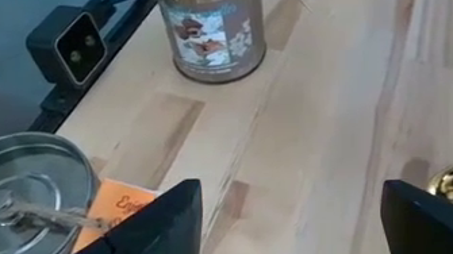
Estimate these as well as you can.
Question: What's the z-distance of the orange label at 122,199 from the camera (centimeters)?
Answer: ~18.0cm

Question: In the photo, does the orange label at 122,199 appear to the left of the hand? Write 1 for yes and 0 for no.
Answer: 1

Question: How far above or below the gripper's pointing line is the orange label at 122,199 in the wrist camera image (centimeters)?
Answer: down: 3.8cm

